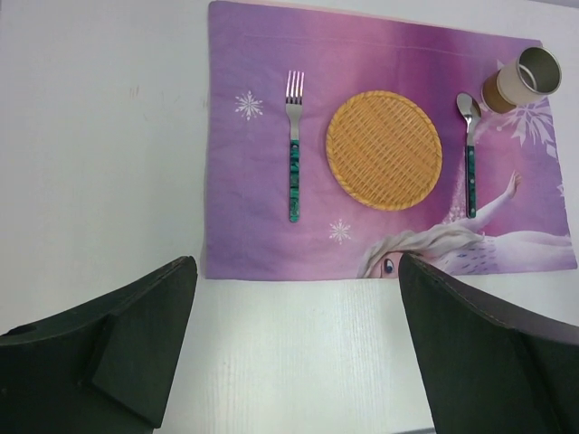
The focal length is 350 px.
Euclidean the woven orange plate at (x=383, y=142)–the purple snowflake placemat at (x=348, y=54) - 14.8 cm
object width the metal cup at (x=531, y=77) - 6.8 cm
direct distance the metal cup at (x=531, y=77)–the spoon at (x=467, y=104) - 10.2 cm
width across the woven orange plate at (x=383, y=142) - 17.7 cm
